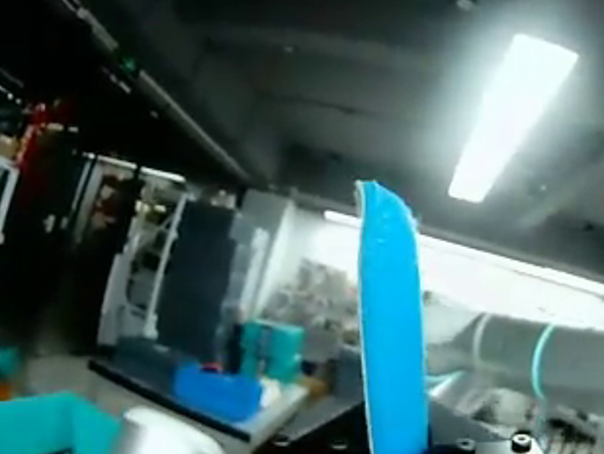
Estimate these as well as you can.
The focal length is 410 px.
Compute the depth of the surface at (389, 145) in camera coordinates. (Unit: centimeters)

About 506.7cm.

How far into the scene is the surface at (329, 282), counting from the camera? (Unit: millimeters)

About 6458mm.

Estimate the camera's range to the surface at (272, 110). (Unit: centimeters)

About 524.2cm.

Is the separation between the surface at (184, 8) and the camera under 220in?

Yes.

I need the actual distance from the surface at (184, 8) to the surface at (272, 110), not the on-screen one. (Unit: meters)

About 2.155m.

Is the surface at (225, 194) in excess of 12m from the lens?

No.

